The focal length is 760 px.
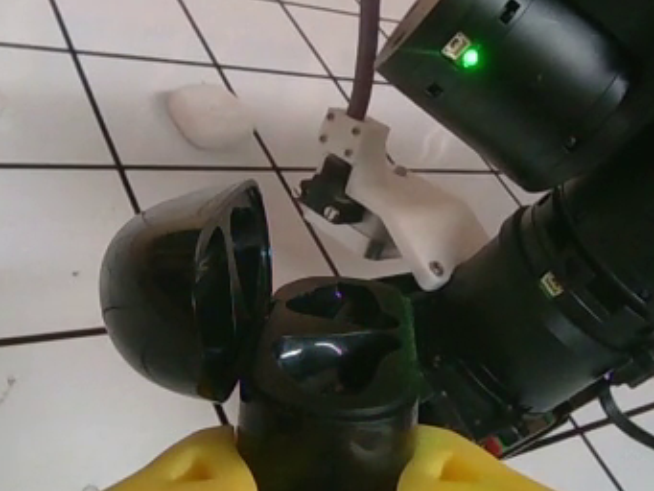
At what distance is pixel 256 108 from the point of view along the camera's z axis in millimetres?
490

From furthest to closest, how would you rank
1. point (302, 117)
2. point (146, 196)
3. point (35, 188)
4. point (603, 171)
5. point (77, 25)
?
1. point (302, 117)
2. point (77, 25)
3. point (146, 196)
4. point (35, 188)
5. point (603, 171)

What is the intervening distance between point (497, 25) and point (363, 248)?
0.13 m

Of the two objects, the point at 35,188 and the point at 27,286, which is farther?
the point at 35,188

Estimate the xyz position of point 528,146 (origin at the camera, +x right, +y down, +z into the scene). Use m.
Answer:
(0.053, -0.026, 0.201)

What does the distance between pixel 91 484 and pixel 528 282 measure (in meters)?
0.17

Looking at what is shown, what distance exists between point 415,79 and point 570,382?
0.360 feet

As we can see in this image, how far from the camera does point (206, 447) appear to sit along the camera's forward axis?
0.276ft

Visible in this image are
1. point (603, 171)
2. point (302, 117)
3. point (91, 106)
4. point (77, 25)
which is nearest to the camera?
point (603, 171)

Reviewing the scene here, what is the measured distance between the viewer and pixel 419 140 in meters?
0.56

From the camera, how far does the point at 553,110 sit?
0.19 meters

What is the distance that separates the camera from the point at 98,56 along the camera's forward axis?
0.45 m

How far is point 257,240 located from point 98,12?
1.422ft

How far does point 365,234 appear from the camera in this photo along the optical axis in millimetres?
295

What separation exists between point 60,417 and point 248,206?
0.22 m

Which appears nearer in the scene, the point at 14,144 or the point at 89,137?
the point at 14,144

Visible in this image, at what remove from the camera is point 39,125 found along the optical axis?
0.39 meters

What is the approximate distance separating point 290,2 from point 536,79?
47.0 centimetres

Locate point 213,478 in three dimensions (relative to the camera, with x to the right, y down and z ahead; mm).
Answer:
(-12, 24, 79)

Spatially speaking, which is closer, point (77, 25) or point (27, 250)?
point (27, 250)

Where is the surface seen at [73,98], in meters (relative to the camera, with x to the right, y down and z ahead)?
(-0.141, -0.082, 0.414)

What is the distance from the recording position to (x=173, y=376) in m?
0.08

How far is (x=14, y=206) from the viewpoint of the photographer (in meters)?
0.34
